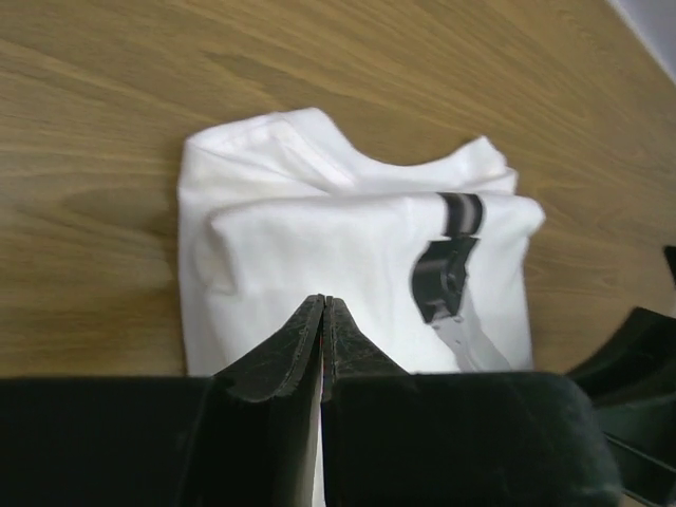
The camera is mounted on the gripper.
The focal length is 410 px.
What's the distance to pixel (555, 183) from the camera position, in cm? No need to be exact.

approx. 38 cm

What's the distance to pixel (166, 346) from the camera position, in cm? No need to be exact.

approx. 18 cm

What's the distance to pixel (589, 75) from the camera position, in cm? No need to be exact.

approx. 42 cm

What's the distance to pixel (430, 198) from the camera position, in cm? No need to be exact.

approx. 23 cm

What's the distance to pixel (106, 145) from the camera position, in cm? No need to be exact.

approx. 16 cm

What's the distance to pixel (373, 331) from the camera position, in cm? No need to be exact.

approx. 22 cm

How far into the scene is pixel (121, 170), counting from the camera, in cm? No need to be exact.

approx. 17 cm

